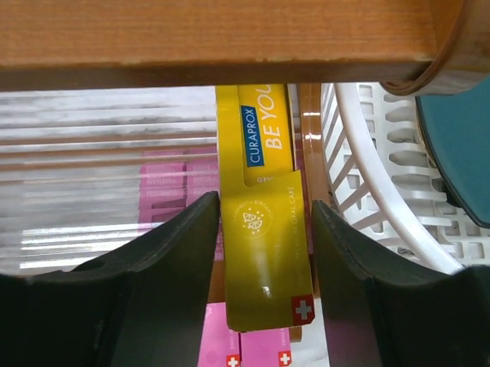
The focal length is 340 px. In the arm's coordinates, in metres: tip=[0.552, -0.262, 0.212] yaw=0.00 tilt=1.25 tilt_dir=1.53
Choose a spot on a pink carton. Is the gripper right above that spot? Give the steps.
Pink carton: at (265, 347)
Spot straight below the gripper: (262, 207)
Gap right in the image ≈ 0.012 m
Gap up in the image ≈ -0.073 m
Image right, in the arm's axes = (cos(yaw), sin(yaw)) = (cos(0.00), sin(0.00)) = (1.000, 0.000)
Image up, in the arm's axes = (-sin(yaw), cos(yaw)) = (0.000, 1.000)
Move = gap right * image right + gap up * image up = 0.012 * (1.000, 0.000) + (-0.073) * (0.000, 1.000) = (0.012, -0.073) m
Goal = tip + move = (0.552, -0.262) + (0.012, -0.073) = (0.564, -0.335) m
Length of the move = sqrt(0.012^2 + (-0.073)^2) = 0.074 m
Lined up (within 0.02 m)? 0.074 >= 0.02, so no
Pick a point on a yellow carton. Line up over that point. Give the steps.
Yellow carton: at (267, 273)
Spot straight below the gripper: (262, 207)
Gap right in the image ≈ 0.002 m
Gap up in the image ≈ -0.029 m
Image right, in the arm's axes = (cos(yaw), sin(yaw)) = (cos(0.00), sin(0.00)) = (1.000, 0.000)
Image up, in the arm's axes = (-sin(yaw), cos(yaw)) = (0.000, 1.000)
Move = gap right * image right + gap up * image up = 0.002 * (1.000, 0.000) + (-0.029) * (0.000, 1.000) = (0.002, -0.029) m
Goal = tip + move = (0.552, -0.262) + (0.002, -0.029) = (0.554, -0.291) m
Length of the move = sqrt(0.002^2 + (-0.029)^2) = 0.029 m
Lined up before the move (within 0.02 m)? 0.029 >= 0.02, so no
